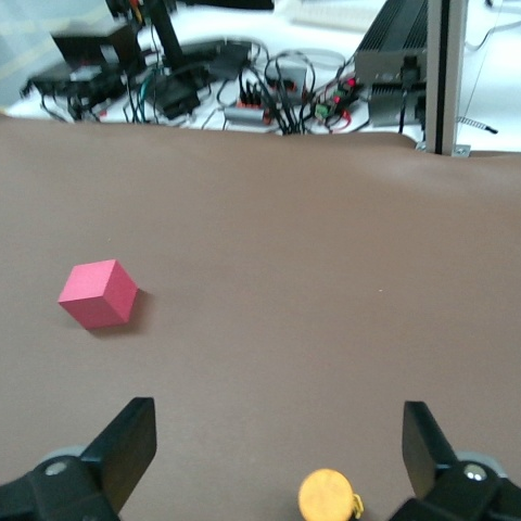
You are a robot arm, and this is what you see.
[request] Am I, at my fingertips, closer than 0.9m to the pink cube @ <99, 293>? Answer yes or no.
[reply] yes
